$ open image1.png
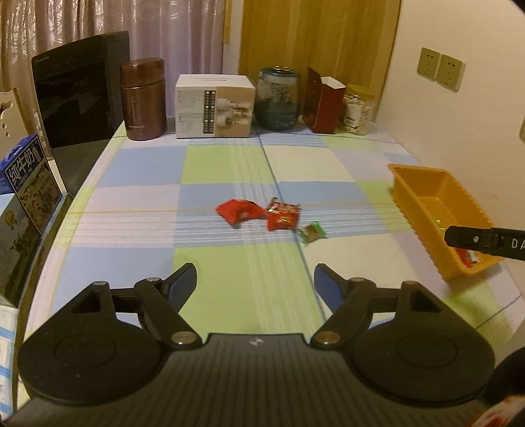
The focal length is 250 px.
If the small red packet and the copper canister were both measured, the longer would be the copper canister.
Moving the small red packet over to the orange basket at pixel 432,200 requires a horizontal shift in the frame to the right.
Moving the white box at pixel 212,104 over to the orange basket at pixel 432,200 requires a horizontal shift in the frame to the right.
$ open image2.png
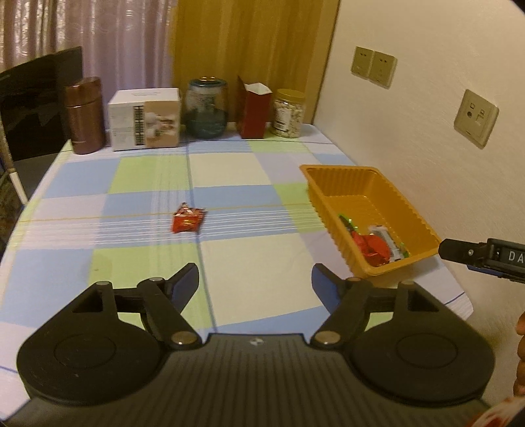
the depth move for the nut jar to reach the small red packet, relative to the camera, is closer
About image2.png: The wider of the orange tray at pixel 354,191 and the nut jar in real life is the orange tray.
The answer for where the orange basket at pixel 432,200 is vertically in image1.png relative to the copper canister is down.
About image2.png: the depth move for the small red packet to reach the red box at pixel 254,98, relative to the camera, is farther
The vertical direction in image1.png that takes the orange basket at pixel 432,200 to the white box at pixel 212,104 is up.
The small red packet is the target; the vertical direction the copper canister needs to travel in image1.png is down.
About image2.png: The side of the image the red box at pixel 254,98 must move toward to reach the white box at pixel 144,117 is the left.
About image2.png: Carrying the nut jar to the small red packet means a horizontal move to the left in the frame.
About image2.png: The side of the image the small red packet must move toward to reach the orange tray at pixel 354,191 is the right.
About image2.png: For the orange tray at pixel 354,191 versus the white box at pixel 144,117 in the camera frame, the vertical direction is down.
